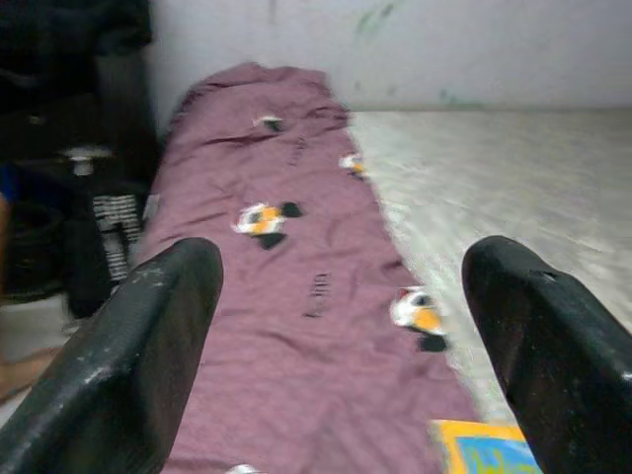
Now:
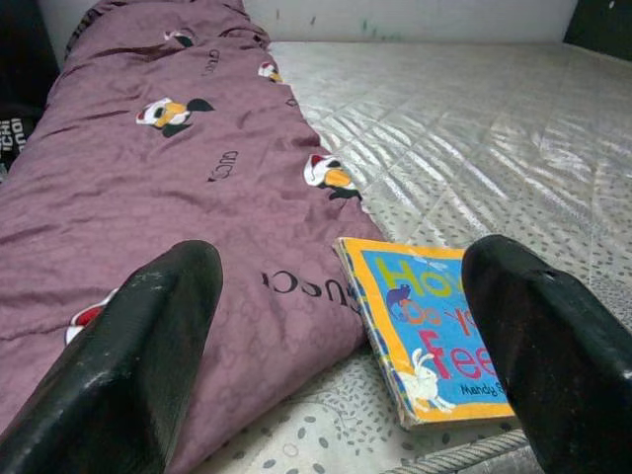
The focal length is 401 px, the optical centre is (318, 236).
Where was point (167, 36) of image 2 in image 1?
[258, 120]
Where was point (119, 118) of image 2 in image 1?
[219, 222]
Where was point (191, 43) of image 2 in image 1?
[279, 129]
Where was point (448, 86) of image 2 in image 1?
[532, 177]
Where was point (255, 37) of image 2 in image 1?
[337, 116]
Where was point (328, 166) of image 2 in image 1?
[415, 304]
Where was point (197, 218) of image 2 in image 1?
[297, 368]
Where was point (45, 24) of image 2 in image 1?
[153, 101]
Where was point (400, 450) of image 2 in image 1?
out of view
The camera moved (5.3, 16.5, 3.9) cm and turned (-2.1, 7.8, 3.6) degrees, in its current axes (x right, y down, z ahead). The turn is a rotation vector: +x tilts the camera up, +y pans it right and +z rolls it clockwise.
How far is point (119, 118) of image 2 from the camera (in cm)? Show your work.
In image 1: (219, 222)
Lens distortion: small
Corrected for the turn = (219, 222) rotated by (2.1, -7.8, -3.6) degrees = (157, 215)
Shift in y = 215 - 118 = 97 px
Pixels from centre = 215 - 236 = -21 px
Depth = (focal length * move down - pixels from centre * move ahead) / shift = (401 * 16.5 - (-21) * 3.9) / 97 = (6616.5 - (-81.9)) / 97 = 6698.4 / 97 = 69.1 cm
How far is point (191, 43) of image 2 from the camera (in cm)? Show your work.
In image 1: (279, 129)
Lens distortion: small
Corrected for the turn = (279, 129) rotated by (2.1, -7.8, -3.6) degrees = (215, 115)
Shift in y = 115 - 43 = 72 px
Pixels from centre = 115 - 236 = -121 px
Depth = (focal length * move down - pixels from centre * move ahead) / shift = (401 * 16.5 - (-121) * 3.9) / 72 = (6616.5 - (-471.9)) / 72 = 7088.4 / 72 = 98.4 cm
